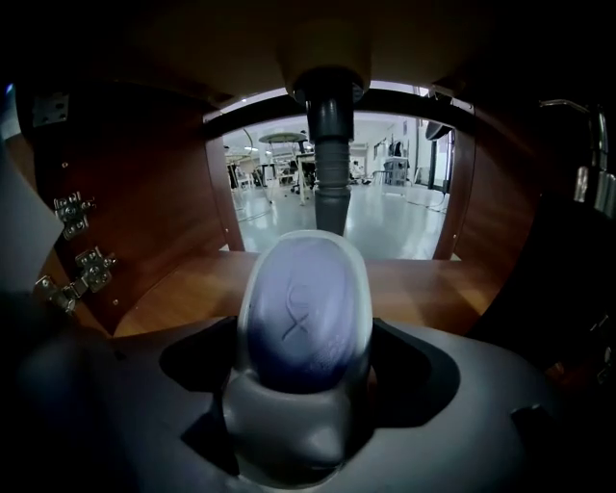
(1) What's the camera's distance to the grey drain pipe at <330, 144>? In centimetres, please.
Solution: 10.1 centimetres
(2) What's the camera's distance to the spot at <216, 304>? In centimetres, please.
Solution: 15.2 centimetres
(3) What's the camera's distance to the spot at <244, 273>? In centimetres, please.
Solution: 20.5 centimetres
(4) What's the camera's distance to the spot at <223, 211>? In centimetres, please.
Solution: 34.4 centimetres
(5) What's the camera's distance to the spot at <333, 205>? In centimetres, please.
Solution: 13.2 centimetres
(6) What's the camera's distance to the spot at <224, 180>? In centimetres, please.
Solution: 33.1 centimetres
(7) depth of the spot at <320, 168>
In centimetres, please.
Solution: 11.5 centimetres
